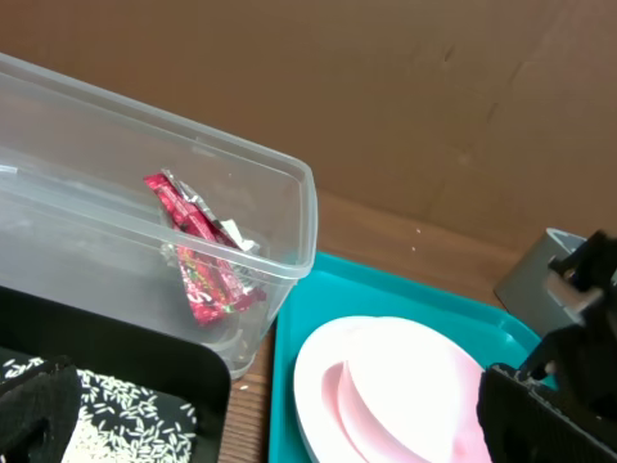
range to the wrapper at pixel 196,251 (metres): 0.229
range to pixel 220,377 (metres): 0.246
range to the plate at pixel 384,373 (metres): 0.289
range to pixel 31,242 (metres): 0.232
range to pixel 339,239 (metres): 0.527
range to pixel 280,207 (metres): 0.395
